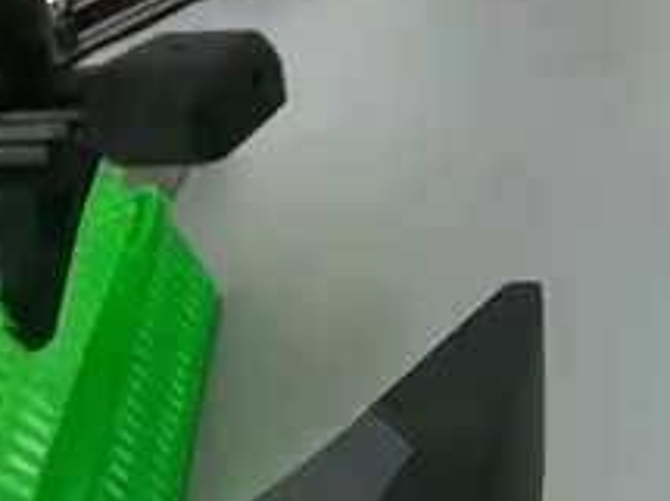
In this image, the depth of pixel (528, 79) is roughly 48 cm.
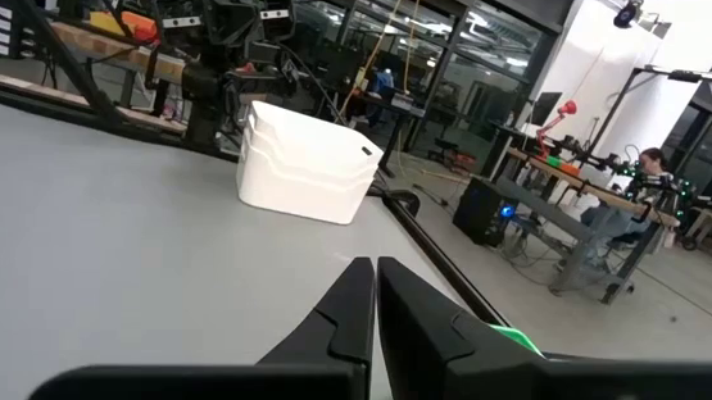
In this image, the depth of pixel (608, 255) is roughly 320 cm.
